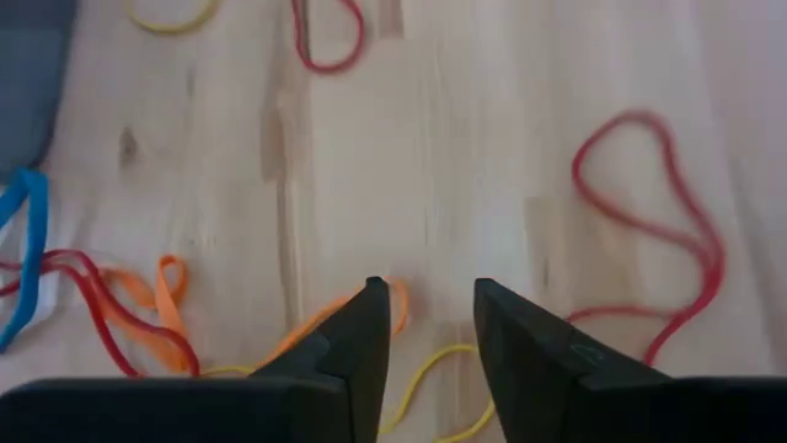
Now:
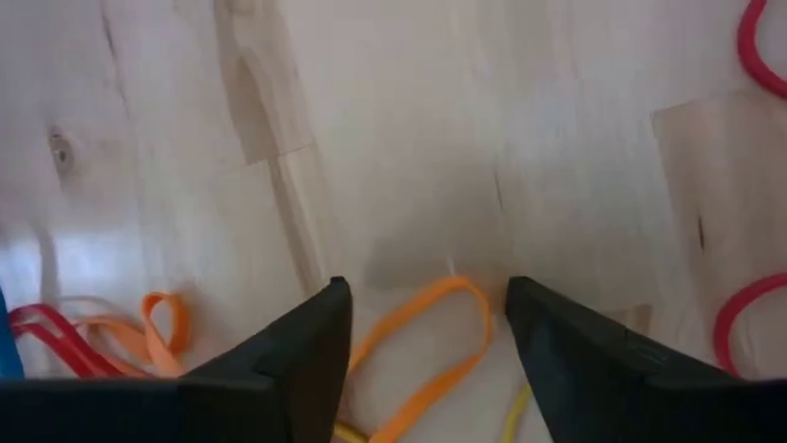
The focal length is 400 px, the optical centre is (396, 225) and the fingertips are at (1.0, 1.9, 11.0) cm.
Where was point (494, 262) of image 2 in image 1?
[415, 271]
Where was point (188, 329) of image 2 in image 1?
[186, 287]
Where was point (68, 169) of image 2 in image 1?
[129, 159]
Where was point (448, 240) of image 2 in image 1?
[387, 253]
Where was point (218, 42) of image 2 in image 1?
[264, 100]
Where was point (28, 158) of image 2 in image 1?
[101, 147]
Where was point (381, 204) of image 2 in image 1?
[348, 226]
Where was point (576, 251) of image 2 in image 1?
[467, 273]
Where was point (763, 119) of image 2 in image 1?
[584, 215]
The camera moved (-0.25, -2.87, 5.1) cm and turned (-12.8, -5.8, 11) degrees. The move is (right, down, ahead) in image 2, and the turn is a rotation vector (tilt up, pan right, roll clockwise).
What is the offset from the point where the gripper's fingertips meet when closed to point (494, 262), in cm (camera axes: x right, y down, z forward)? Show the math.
In image 1: (415, 271)
Lens distortion: small
With the camera's turn undone = (415, 271) rotated by (12.8, 5.8, -11) degrees = (456, 173)
Parallax in y = 173 − 262 = -89 px
Pixels from centre = 173 − 225 = -52 px
Depth = (focal length × move down − pixels from centre × move ahead) ÷ parallax = (400 × (-2.87) − (-52) × 5.1) ÷ (-89) = (-1148 − (-265.2)) ÷ (-89) = -882.8 ÷ (-89) = 9.9 cm
Right of the camera = (x − centre x) × depth ÷ focal length = (494 − 396) × 9.9 ÷ 400 = 2.4 cm
Down from the camera = (y − centre y) × depth ÷ focal length = (262 − 225) × 9.9 ÷ 400 = 0.9 cm
From the fingertips = (right, down, depth) − fingertips = (2.4, 0.9, 9.9) − (1.0, 1.9, 11.0) = (1.4, -1.0, -1.1) cm
If I closed now, would that point be between the fingertips? maybe
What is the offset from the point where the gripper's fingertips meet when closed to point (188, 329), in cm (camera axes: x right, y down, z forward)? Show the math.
In image 1: (186, 287)
Lens distortion: small
With the camera's turn undone = (186, 287) rotated by (12.8, 5.8, -11) degrees = (245, 230)
Parallax in y = 230 − 329 = -99 px
Pixels from centre = 230 − 225 = 5 px
Depth = (focal length × move down − pixels from centre × move ahead) ÷ parallax = (400 × (-2.87) − 5 × 5.1) ÷ (-99) = (-1148 − 25.5) ÷ (-99) = -1173.5 ÷ (-99) = 11.9 cm
Right of the camera = (x − centre x) × depth ÷ focal length = (188 − 396) × 11.9 ÷ 400 = -6.2 cm
Down from the camera = (y − centre y) × depth ÷ focal length = (329 − 225) × 11.9 ÷ 400 = 3.1 cm
From the fingertips = (right, down, depth) − fingertips = (-6.2, 3.1, 11.9) − (1.0, 1.9, 11.0) = (-7.2, 1.2, 0.9) cm
If I closed now, would that point be between the fingertips? no
